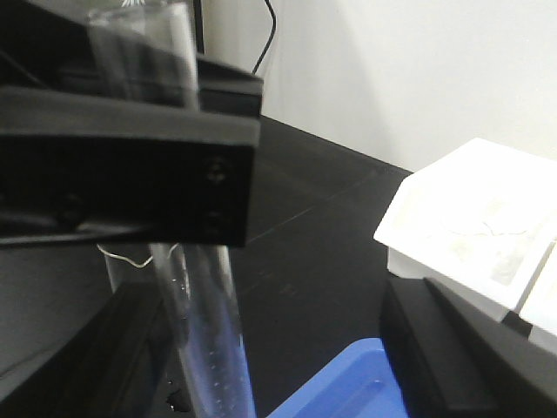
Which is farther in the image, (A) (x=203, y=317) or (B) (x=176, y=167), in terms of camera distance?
(A) (x=203, y=317)

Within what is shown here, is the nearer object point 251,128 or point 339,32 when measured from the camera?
point 251,128

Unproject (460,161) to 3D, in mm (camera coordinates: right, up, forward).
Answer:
(246, 45, 581)

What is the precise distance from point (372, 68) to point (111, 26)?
0.719m

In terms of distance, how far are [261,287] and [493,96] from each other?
1.410ft

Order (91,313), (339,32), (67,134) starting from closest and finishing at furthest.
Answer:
(67,134)
(91,313)
(339,32)

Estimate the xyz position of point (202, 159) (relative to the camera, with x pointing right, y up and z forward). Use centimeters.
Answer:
(-1.3, 0.6, 7.5)

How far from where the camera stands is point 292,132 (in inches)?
37.14

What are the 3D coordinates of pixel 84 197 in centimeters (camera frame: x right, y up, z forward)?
(-3.3, 0.0, 7.3)

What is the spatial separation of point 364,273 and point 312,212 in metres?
0.156

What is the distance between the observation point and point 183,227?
0.082 metres

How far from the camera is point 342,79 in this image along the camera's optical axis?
2.644 feet

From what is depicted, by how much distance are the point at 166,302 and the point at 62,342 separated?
405 millimetres

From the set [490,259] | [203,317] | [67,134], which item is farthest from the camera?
[490,259]

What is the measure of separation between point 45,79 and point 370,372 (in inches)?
14.17

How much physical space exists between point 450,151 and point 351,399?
46.0 centimetres

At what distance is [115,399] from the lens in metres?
0.076

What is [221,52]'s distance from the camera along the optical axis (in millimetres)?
1024

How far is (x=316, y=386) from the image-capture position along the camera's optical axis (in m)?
0.362

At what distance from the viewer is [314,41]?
32.55 inches

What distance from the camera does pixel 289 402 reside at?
1.141 ft

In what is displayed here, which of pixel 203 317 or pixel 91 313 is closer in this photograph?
pixel 203 317

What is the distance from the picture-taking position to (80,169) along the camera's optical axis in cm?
6.9
